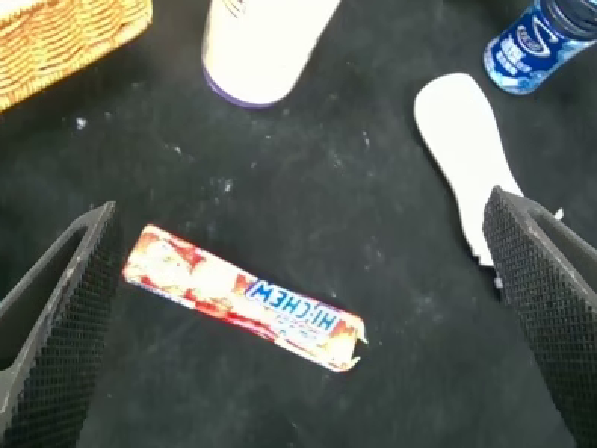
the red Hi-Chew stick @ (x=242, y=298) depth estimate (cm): 24.6
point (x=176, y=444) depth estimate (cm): 23.0
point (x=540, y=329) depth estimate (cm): 10.0
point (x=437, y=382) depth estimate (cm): 28.3
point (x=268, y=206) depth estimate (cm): 28.7
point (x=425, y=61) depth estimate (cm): 36.4
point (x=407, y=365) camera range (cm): 28.0
